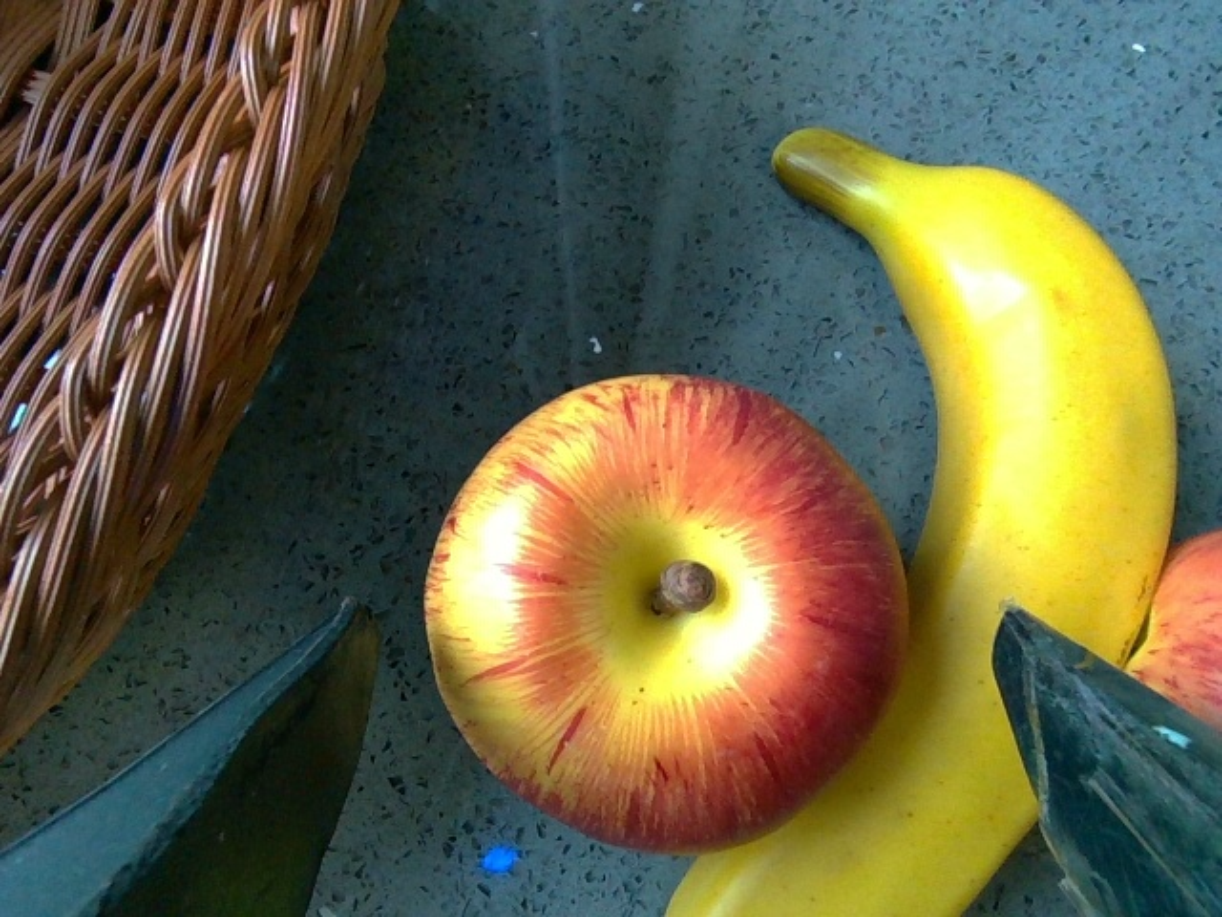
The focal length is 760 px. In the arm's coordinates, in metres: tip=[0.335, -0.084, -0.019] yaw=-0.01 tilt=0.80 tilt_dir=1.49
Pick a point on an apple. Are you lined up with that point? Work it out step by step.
Apple: at (665, 608)
Spot straight below the gripper: (674, 627)
Offset right in the image ≈ -0.001 m
Offset up in the image ≈ 0.003 m
Image right, in the arm's axes = (cos(yaw), sin(yaw)) = (cos(-0.01), sin(-0.01)) = (1.000, -0.010)
Image up, in the arm's axes = (-sin(yaw), cos(yaw)) = (0.010, 1.000)
Move = offset right * image right + offset up * image up = -0.001 * (1.000, -0.010) + 0.003 * (0.010, 1.000) = (-0.001, 0.003) m
Target = tip + move = (0.335, -0.084) + (-0.001, 0.003) = (0.334, -0.081) m
Length of the move = sqrt((-0.001)^2 + 0.003^2) = 0.003 m
Lined up (within 0.02 m)? 0.003 < 0.02, so yes
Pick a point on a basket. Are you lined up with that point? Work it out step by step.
Basket: at (155, 287)
Spot straight below the gripper: (674, 627)
Offset right in the image ≈ -0.071 m
Offset up in the image ≈ 0.043 m
Image right, in the arm's axes = (cos(yaw), sin(yaw)) = (cos(-0.01), sin(-0.01)) = (1.000, -0.010)
Image up, in the arm's axes = (-sin(yaw), cos(yaw)) = (0.010, 1.000)
Move = offset right * image right + offset up * image up = -0.071 * (1.000, -0.010) + 0.043 * (0.010, 1.000) = (-0.071, 0.044) m
Target = tip + move = (0.335, -0.084) + (-0.071, 0.044) = (0.264, -0.040) m
Length of the move = sqrt((-0.071)^2 + 0.044^2) = 0.084 m
Lined up (within 0.02 m)? 0.084 >= 0.02, so no
